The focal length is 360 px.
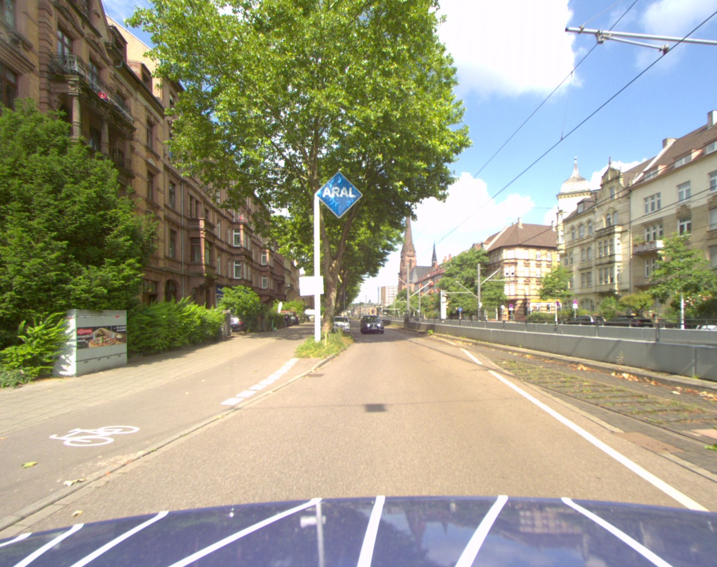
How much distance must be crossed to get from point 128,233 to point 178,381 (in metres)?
4.58

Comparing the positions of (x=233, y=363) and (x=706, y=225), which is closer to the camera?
(x=233, y=363)

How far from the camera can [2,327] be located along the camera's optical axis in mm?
8146

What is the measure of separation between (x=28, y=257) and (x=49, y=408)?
3374mm

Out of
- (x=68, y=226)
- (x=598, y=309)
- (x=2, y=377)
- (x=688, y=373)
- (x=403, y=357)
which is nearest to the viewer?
(x=688, y=373)

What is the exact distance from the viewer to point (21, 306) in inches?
336

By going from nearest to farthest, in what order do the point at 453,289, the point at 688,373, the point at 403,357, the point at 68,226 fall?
the point at 688,373 < the point at 68,226 < the point at 403,357 < the point at 453,289

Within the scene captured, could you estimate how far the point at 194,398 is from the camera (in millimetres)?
7498

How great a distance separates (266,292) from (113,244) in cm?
4920

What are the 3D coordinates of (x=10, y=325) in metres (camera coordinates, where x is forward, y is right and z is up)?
(8.09, -7.28, -0.94)

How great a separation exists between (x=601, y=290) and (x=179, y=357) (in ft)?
160

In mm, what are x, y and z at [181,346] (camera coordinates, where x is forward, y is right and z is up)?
(15115, -7163, -2640)

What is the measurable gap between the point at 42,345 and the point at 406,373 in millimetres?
8632

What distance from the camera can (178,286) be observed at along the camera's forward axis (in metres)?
29.4

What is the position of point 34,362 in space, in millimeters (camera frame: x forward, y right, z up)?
(8182, -6952, -1756)

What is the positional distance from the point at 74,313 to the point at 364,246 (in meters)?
36.1

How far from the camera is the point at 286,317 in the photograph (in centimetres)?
3779

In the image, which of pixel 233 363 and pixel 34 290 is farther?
pixel 233 363

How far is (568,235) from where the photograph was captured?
175 ft

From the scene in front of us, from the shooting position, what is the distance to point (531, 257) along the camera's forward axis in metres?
73.6

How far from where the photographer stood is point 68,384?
335 inches

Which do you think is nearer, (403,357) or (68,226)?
(68,226)

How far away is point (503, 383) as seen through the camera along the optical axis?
8.24 m
